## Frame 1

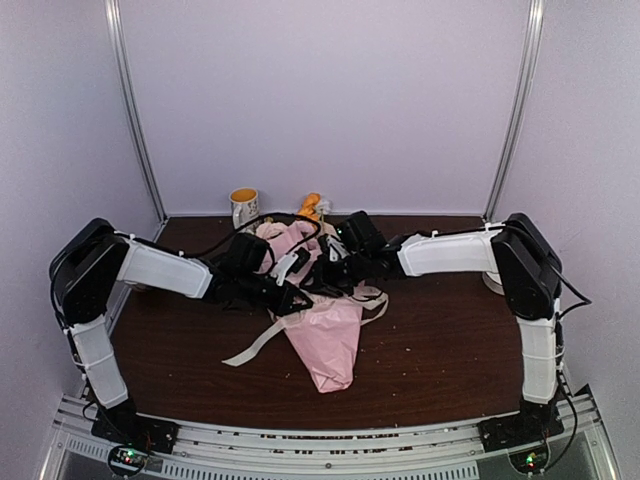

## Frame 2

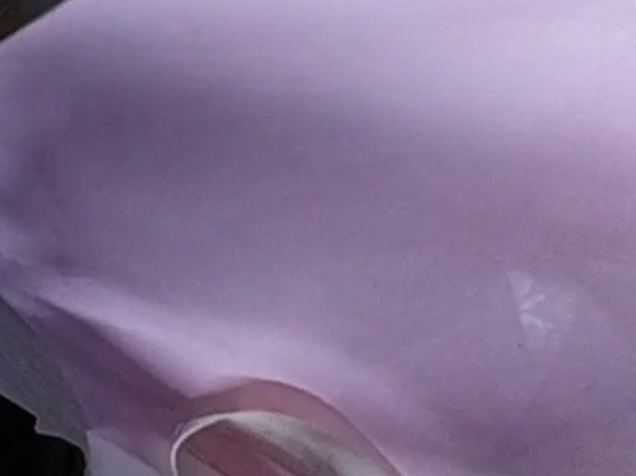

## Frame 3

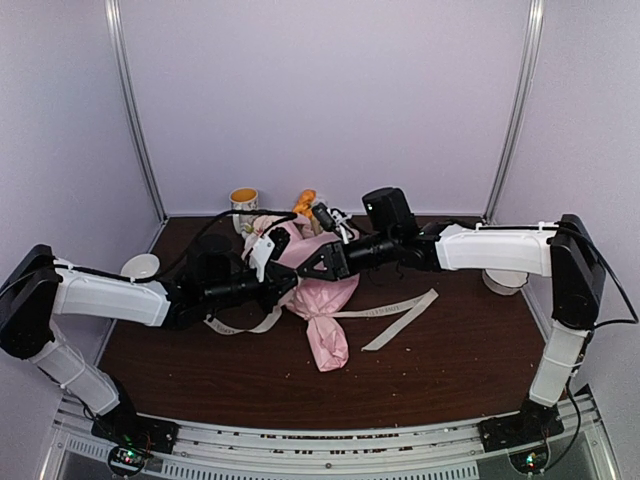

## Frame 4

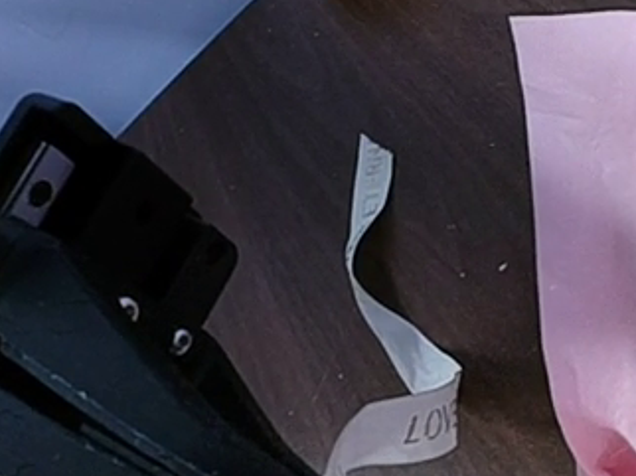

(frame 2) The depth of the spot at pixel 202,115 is 0.08 m.
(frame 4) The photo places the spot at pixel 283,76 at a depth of 0.48 m.
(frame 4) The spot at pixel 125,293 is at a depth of 0.15 m.
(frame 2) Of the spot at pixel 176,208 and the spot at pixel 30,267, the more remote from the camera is the spot at pixel 30,267.
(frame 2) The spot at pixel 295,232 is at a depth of 0.08 m.
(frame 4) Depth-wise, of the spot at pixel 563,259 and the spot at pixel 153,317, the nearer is the spot at pixel 153,317.
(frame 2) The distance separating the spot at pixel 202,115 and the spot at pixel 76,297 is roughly 0.06 m.
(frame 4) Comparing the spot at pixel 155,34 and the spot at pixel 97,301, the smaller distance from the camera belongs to the spot at pixel 97,301.
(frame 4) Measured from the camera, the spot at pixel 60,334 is 0.11 m away.
